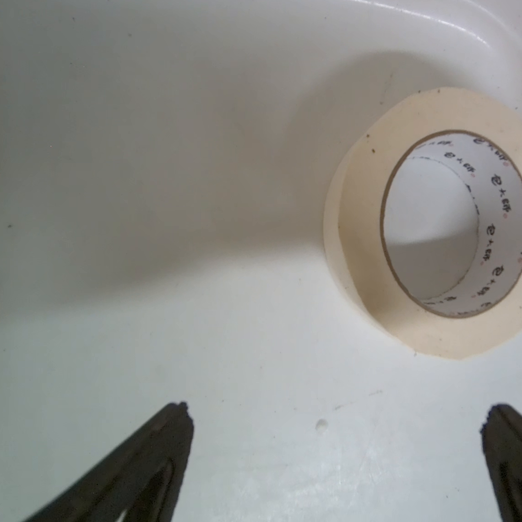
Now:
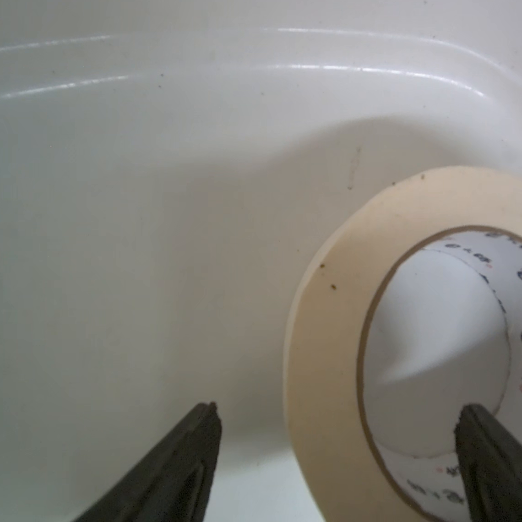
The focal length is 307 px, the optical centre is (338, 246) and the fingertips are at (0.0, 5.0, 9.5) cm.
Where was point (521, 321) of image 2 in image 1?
[489, 217]
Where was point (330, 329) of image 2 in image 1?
[367, 177]
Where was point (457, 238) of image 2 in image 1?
[454, 144]
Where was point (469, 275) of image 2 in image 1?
[457, 185]
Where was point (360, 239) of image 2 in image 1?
[393, 124]
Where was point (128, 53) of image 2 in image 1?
out of view
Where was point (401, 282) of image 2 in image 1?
[411, 177]
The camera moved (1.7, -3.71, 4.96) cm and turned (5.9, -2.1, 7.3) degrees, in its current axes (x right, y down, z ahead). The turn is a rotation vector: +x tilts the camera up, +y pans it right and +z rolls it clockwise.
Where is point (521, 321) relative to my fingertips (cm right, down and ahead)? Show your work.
Same point in image 1: (489, 217)
Lens distortion: small
With the camera's turn undone = (489, 217) rotated by (-5.9, 2.1, -7.3) degrees = (499, 229)
Shift in y = 229 - 321 = -92 px
Pixels from centre = 229 - 246 = -17 px
Depth = (focal length * move down - pixels from centre * move ahead) / shift = (307 * (-3.71) - (-17) * 4.96) / (-92) = (-1138.97 - (-84.32)) / (-92) = -1054.65 / (-92) = 11.5 cm
Right of the camera: about 6.9 cm
Down from the camera: about 2.6 cm
Offset = (right, down, depth) - fingertips = (6.9, 2.6, 11.5) - (0.0, 5.0, 9.5) = (6.9, -2.4, 2.0) cm
Between the fingers? no
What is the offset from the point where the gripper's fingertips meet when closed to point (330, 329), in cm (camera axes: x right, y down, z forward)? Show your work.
Same point in image 1: (367, 177)
Lens distortion: small, but non-square pixels can throw off triangulation
Depth by eye: about 8.3 cm
Right of the camera = (x - centre x) * depth / focal length = (330 - 338) * 8.3 / 307 = -0.2 cm
Down from the camera = (y - centre y) * depth / focal length = (329 - 246) * 8.3 / 307 = 2.2 cm
Offset = (right, down, depth) - fingertips = (-0.2, 2.2, 8.3) - (0.0, 5.0, 9.5) = (-0.2, -2.8, -1.2) cm
Between the fingers? no
